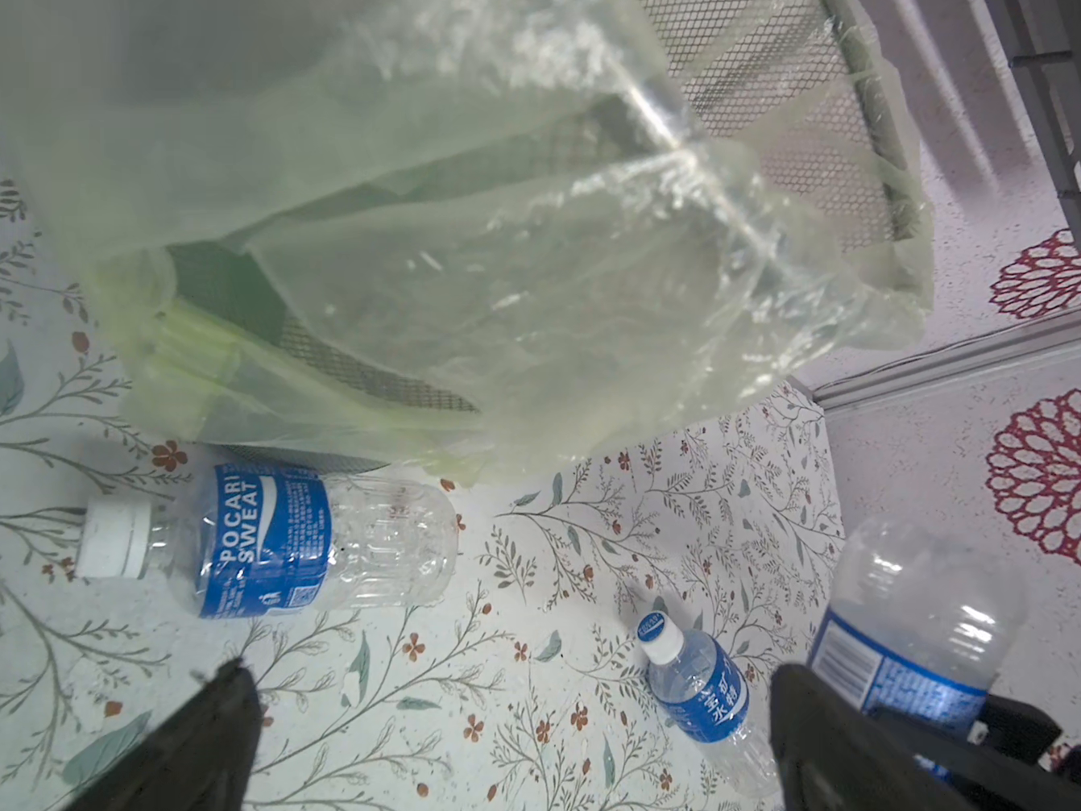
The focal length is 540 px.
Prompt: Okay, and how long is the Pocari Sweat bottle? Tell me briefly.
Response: Approximately 7.6 inches.

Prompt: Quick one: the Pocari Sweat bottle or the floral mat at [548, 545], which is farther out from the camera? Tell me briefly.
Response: The floral mat is deeper.

